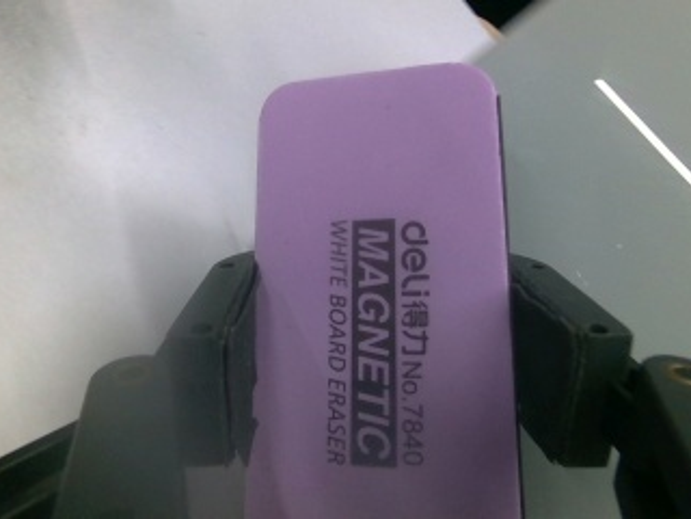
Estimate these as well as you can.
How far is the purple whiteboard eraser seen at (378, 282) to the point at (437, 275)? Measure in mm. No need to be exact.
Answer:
Close to 10 millimetres.
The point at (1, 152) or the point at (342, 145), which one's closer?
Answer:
The closer one is the point at (342, 145).
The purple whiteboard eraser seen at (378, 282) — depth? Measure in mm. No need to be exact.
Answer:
The depth is 81 millimetres.
